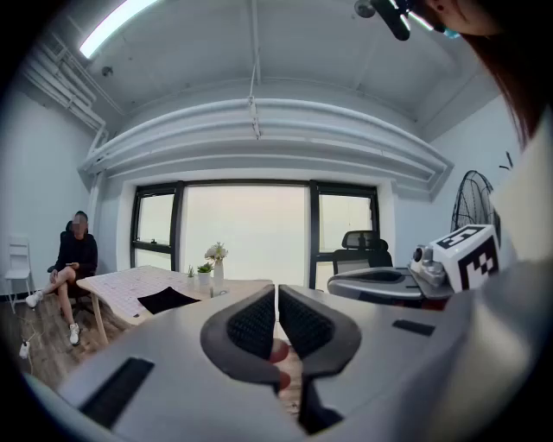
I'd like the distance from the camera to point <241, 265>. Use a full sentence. Point <241, 265> is at a depth of 1465 mm.
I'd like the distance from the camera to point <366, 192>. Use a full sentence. Point <366, 192> is at a depth of 1528 mm.
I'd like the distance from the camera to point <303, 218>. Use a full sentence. Point <303, 218> is at a depth of 1551 mm.
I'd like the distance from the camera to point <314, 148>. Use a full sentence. Point <314, 148> is at a depth of 1234 mm.
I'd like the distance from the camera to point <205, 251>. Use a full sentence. Point <205, 251> is at a depth of 1473 mm.
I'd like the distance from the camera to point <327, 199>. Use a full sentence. Point <327, 199> is at a depth of 1537 mm.
